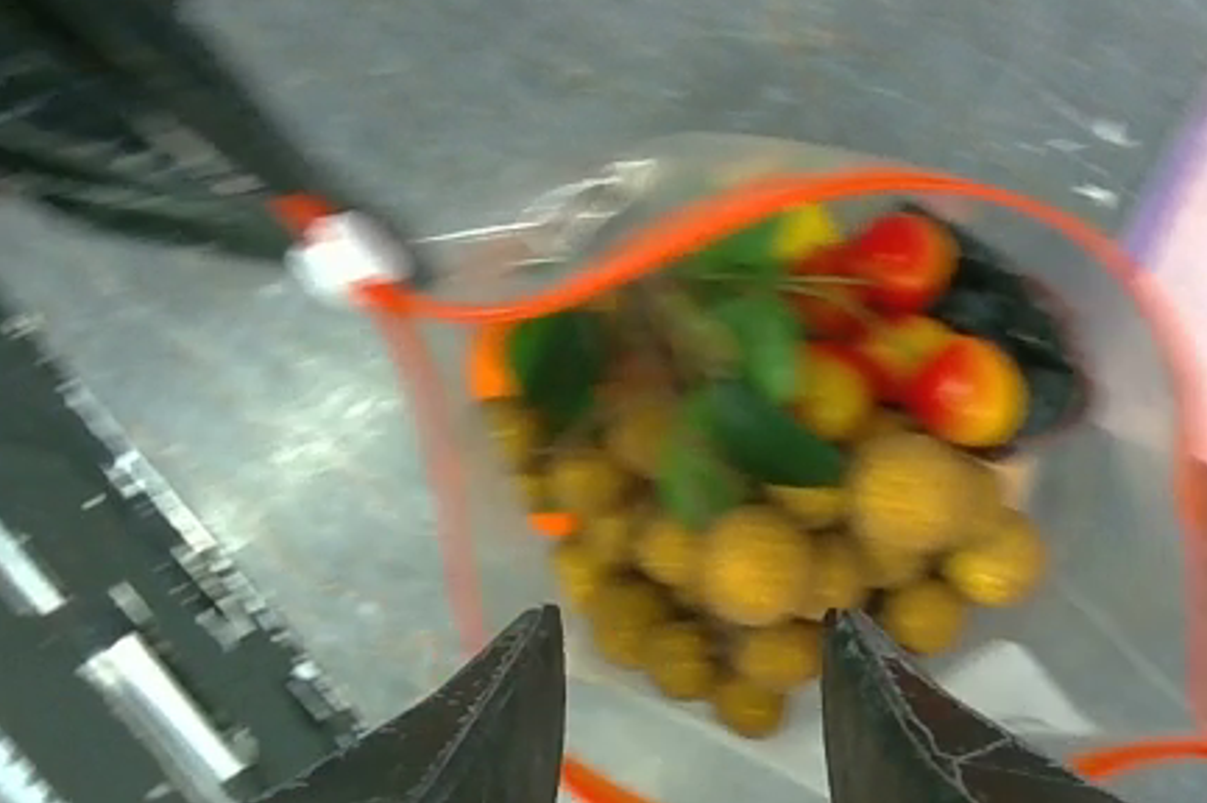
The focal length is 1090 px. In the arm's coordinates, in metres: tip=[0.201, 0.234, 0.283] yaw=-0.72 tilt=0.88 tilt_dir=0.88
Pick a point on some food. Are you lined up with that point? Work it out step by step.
Food: pixel (756, 433)
Where the gripper would land if lowered straight down: (708, 566)
Offset right in the image: about 0.011 m
Offset up in the image: about 0.033 m
Image right, in the arm's axes = (cos(yaw), sin(yaw)) = (cos(-0.72), sin(-0.72)) = (0.752, -0.659)
Image up, in the arm's axes = (-sin(yaw), cos(yaw)) = (0.659, 0.752)
Move = offset right * image right + offset up * image up = 0.011 * (0.752, -0.659) + 0.033 * (0.659, 0.752) = (0.030, 0.018) m
Goal = tip + move = (0.201, 0.234) + (0.030, 0.018) = (0.231, 0.252) m
Length of the move = sqrt(0.030^2 + 0.018^2) = 0.035 m
Lined up (within 0.02 m)? 0.035 >= 0.02, so no
